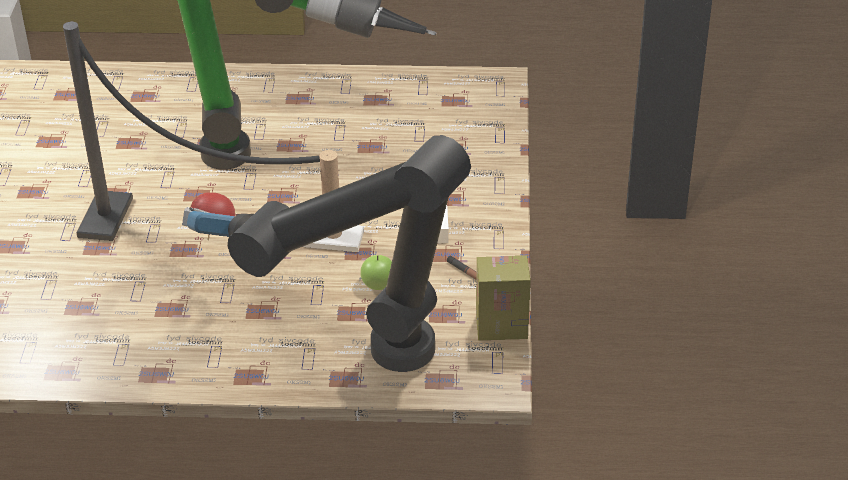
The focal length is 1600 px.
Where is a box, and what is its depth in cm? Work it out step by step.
Location: (502, 297)
Edges: (503, 256), (503, 339)
Size in the image = 339 - 256 = 83 px
Real size: about 14.0 cm
Distance from the camera = focal length * real size / size in the image = 1600 * 14.0 / 83 = 269.9 cm
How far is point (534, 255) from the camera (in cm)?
411.2
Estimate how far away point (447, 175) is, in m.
2.269
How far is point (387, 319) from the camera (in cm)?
248.3
